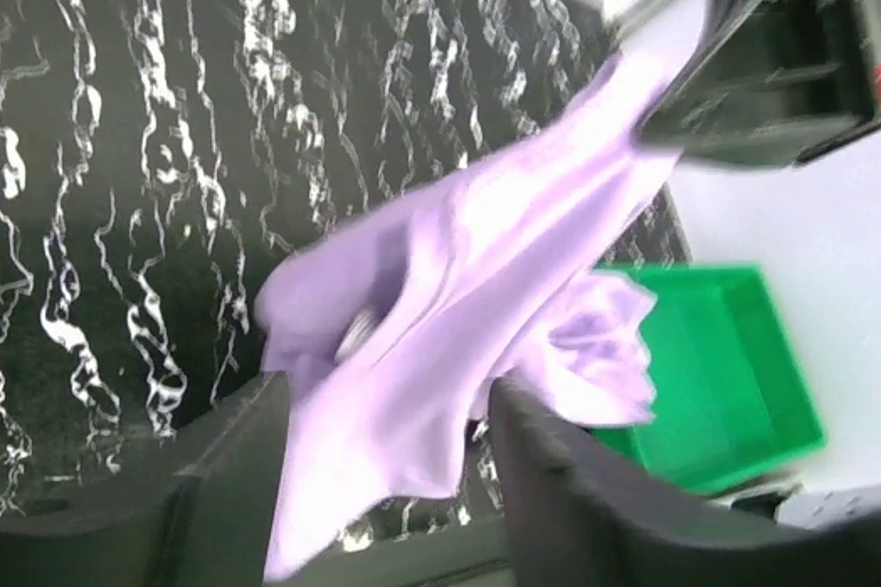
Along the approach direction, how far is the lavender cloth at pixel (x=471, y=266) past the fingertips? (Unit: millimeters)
86 millimeters.
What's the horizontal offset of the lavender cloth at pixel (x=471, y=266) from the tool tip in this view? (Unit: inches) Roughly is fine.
Right: 1 inch.
